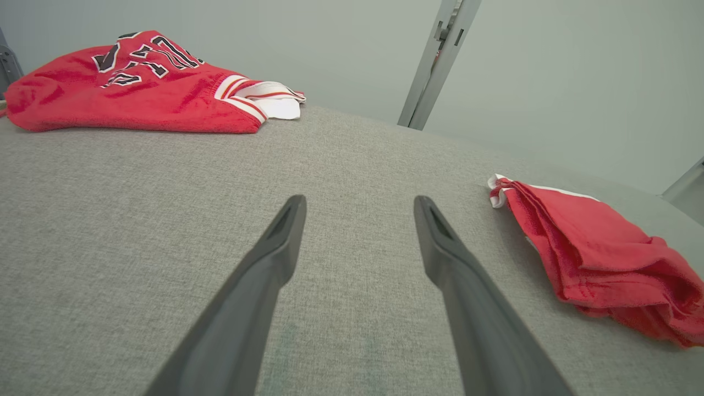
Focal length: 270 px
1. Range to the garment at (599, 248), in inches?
7.3 in
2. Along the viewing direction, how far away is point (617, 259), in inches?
7.3 in
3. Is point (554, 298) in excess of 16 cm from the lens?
Yes
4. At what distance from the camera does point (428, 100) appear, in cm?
69.3 cm
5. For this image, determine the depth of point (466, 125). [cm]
73.2 cm
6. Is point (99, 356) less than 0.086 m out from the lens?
No
